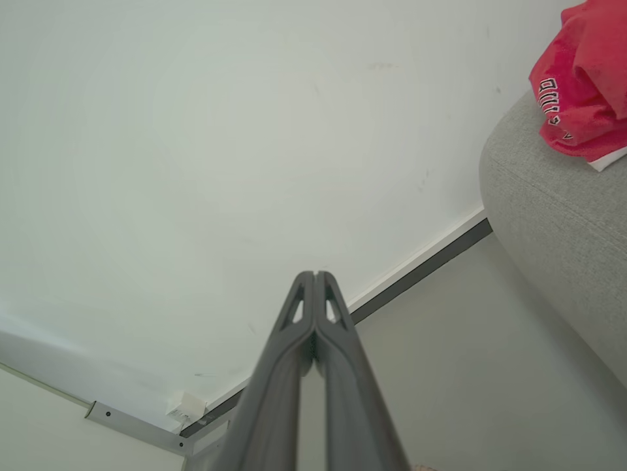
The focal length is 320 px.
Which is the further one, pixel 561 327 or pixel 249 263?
pixel 249 263

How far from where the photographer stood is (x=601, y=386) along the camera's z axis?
15.54 inches

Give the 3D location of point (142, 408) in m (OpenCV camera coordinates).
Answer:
(-0.578, 0.579, 1.018)

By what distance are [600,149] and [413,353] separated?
53.7 cm

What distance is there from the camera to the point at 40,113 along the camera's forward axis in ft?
1.924

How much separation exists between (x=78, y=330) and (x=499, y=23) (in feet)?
3.833

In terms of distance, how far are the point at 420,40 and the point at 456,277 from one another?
1.551 ft

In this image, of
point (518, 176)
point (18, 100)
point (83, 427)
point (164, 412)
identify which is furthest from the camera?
point (164, 412)

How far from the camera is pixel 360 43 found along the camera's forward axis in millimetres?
538

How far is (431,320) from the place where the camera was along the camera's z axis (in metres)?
0.681

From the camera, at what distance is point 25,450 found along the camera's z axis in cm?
63.1

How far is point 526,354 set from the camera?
496 millimetres

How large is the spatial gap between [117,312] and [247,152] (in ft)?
1.841

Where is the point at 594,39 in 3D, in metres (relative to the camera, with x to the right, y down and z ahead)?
(0.177, -0.124, 0.198)

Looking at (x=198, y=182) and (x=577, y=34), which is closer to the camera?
(x=577, y=34)

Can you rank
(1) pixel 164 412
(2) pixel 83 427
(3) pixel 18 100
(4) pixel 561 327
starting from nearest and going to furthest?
1. (4) pixel 561 327
2. (3) pixel 18 100
3. (2) pixel 83 427
4. (1) pixel 164 412

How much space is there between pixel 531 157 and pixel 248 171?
0.482 metres

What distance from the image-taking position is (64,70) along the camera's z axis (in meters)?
0.555

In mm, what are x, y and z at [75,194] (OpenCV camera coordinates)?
(-494, -84, 663)

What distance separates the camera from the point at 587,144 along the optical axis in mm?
226

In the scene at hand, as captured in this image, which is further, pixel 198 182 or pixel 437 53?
pixel 198 182

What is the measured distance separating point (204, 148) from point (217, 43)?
6.93 inches

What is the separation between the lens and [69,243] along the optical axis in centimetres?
71.9
